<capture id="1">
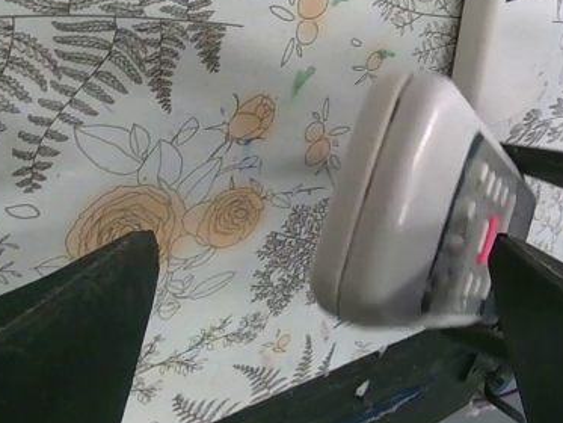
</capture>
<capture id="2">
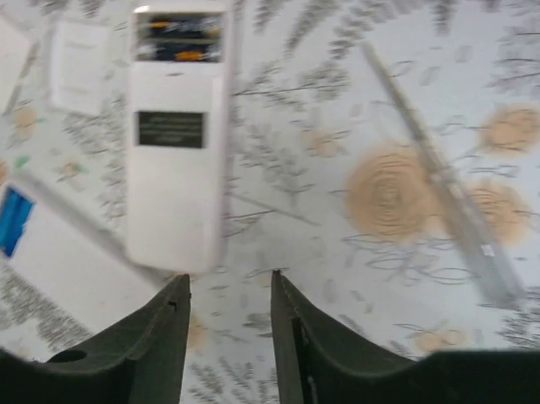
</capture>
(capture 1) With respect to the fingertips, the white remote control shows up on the right side of the frame.
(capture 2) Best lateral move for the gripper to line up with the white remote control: left.
